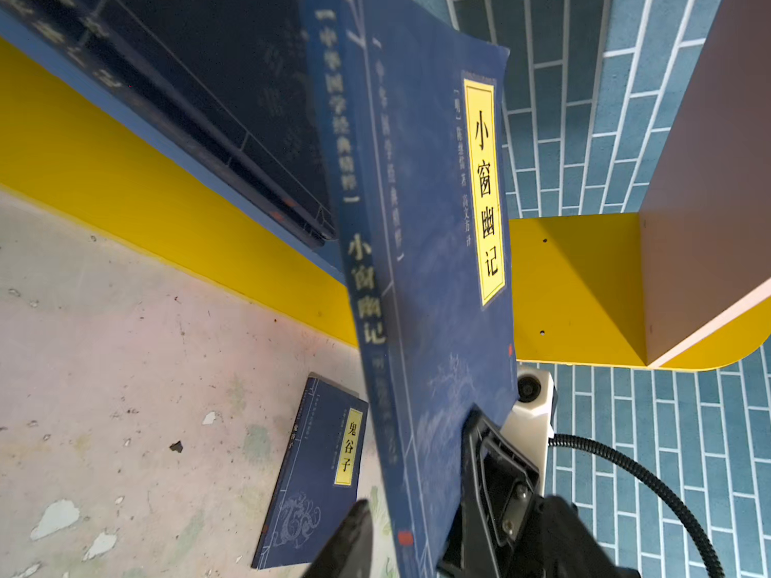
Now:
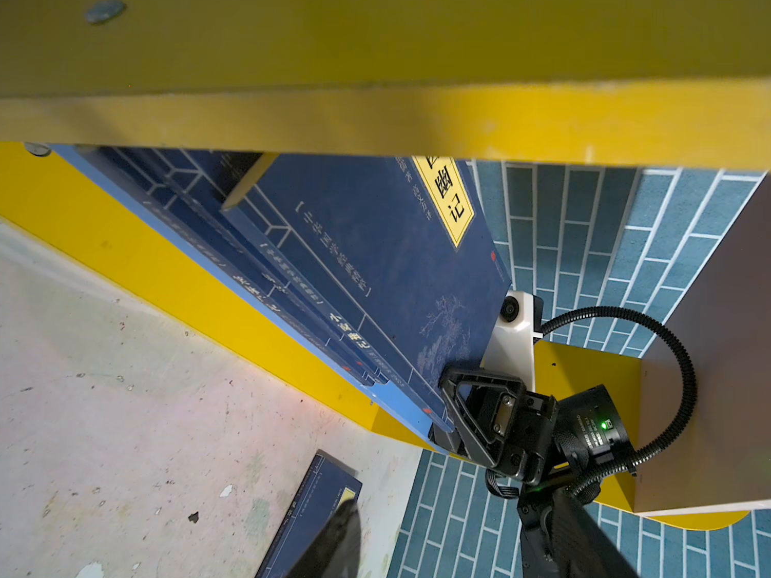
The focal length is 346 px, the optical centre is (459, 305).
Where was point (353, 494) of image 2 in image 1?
[362, 413]
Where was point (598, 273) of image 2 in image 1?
[580, 132]
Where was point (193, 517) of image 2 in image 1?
[176, 447]
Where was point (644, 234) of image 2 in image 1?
[627, 59]
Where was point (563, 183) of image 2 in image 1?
[524, 8]
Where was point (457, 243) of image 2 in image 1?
moved
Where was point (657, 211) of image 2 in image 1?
[638, 25]
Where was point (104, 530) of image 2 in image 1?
[61, 465]
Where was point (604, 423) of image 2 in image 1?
moved
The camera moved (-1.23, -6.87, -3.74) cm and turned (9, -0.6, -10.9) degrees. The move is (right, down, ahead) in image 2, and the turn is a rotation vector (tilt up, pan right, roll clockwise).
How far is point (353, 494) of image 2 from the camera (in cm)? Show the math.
In image 1: (362, 413)
Lens distortion: small, but non-square pixels can throw off triangulation
Estimated depth: about 52.9 cm
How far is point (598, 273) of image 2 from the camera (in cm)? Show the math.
In image 1: (580, 132)
Lens distortion: small, but non-square pixels can throw off triangulation
Estimated depth: about 58.5 cm
